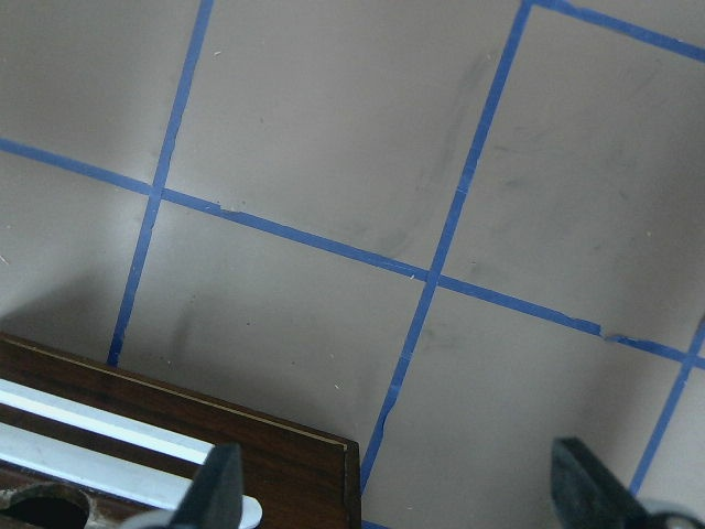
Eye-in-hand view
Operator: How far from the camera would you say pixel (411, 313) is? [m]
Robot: 0.440 metres
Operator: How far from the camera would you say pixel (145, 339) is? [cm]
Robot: 44.5 centimetres
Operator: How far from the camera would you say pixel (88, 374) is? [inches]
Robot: 16.6 inches
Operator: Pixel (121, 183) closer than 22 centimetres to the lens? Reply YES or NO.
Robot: NO
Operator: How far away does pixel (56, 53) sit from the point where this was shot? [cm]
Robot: 41.2 centimetres
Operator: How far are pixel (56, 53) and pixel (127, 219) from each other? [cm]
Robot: 14.4 centimetres
